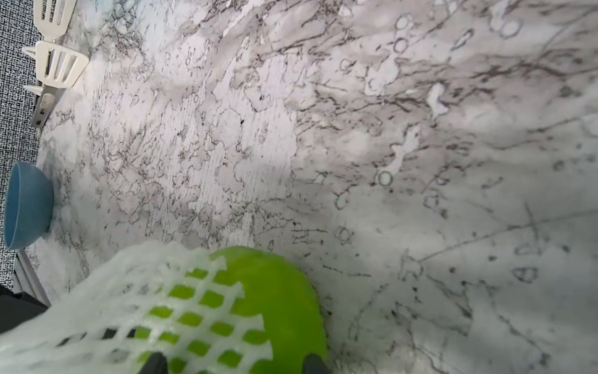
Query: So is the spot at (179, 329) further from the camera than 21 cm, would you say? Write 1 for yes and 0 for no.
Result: 0
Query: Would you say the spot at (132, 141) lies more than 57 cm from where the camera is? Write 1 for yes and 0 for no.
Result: 0
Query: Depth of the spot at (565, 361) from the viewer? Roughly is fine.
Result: Roughly 10 cm.
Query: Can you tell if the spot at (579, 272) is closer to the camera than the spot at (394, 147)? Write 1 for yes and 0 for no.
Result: 1
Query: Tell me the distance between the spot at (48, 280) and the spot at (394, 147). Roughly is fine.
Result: Roughly 49 cm.
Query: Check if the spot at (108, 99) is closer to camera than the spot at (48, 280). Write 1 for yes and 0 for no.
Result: 1
